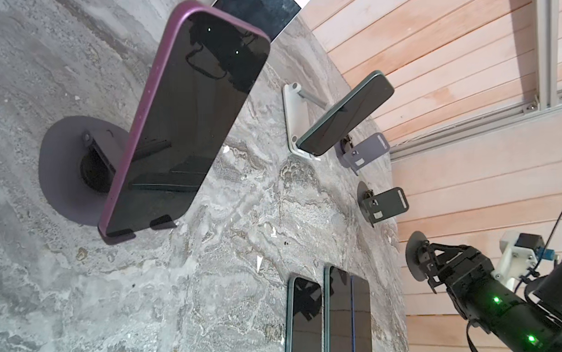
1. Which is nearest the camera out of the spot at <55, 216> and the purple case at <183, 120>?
purple case at <183, 120>
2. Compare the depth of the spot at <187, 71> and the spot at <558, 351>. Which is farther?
spot at <558, 351>
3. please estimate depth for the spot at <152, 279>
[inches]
10.0
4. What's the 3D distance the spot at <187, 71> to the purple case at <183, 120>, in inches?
1.2
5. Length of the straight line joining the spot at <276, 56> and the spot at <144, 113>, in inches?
16.0
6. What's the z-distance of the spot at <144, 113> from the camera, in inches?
6.1
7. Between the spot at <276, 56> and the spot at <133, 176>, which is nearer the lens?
spot at <133, 176>
